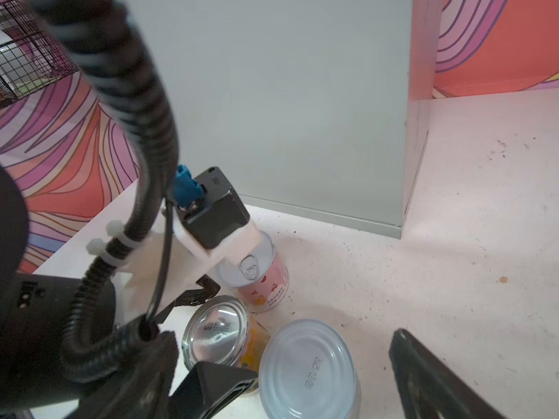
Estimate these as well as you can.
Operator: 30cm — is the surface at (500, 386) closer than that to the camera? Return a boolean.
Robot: true
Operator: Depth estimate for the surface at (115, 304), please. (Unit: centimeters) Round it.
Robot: roughly 13cm
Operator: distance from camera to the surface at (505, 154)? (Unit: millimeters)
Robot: roughly 332mm
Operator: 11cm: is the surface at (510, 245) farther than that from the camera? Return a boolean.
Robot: true
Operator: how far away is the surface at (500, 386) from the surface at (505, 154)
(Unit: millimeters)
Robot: roughly 294mm
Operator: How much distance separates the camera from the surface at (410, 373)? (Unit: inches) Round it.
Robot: roughly 3in
